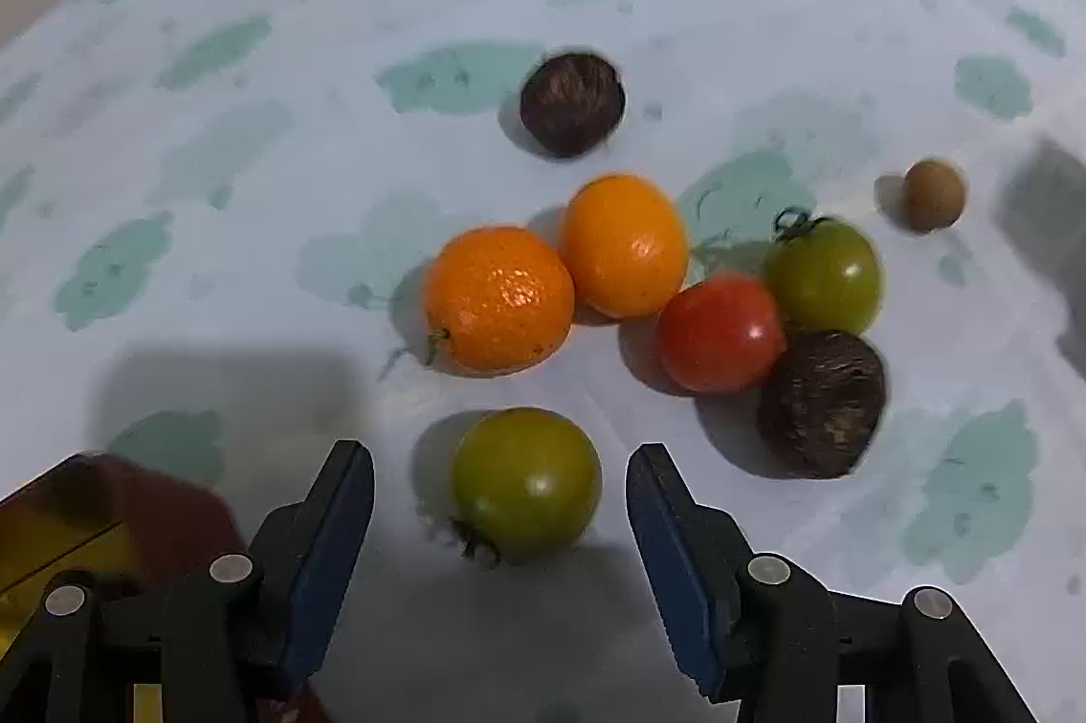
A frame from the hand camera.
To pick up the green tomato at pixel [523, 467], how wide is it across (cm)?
3.3cm or so.

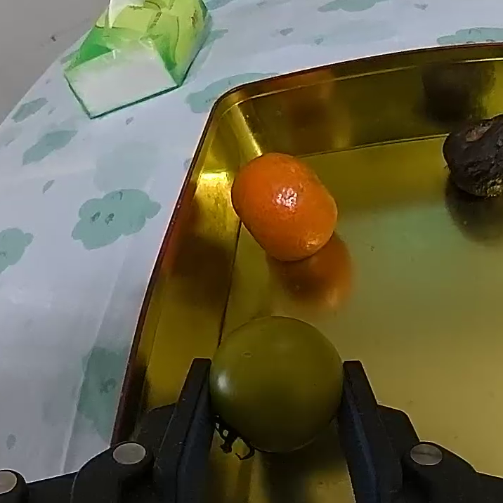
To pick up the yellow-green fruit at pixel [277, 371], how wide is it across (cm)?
3.3cm or so.

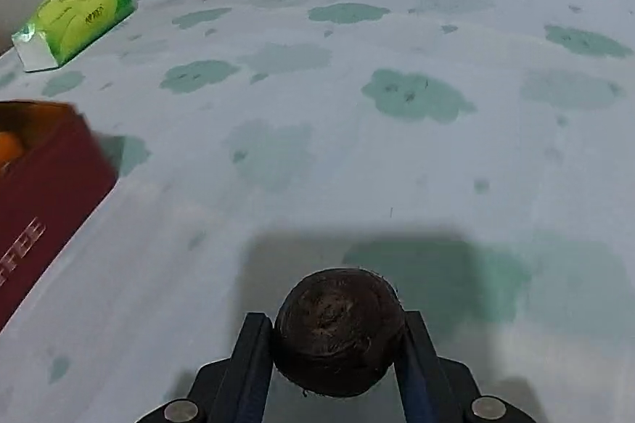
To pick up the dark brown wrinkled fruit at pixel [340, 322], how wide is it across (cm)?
3.2cm or so.

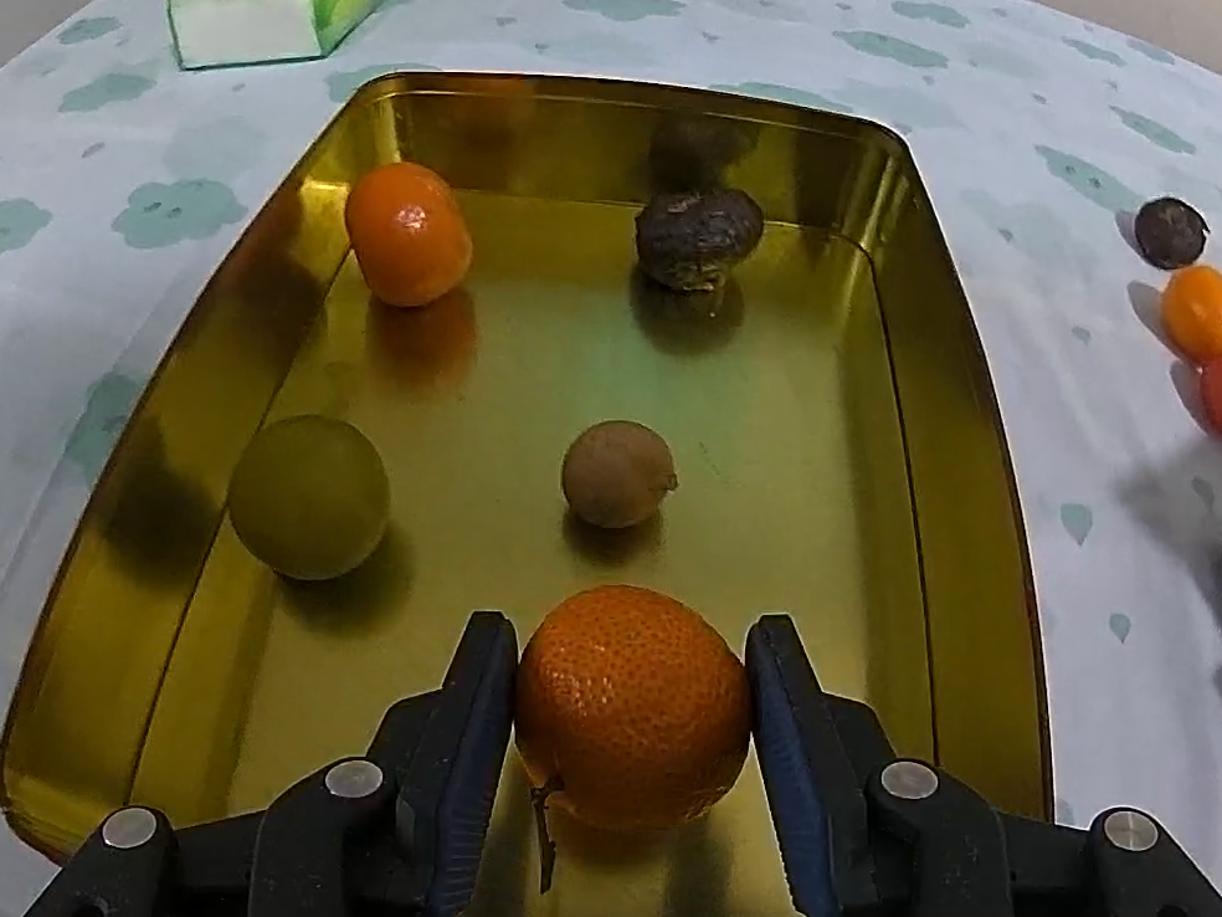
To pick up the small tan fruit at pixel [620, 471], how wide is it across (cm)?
2.6cm or so.

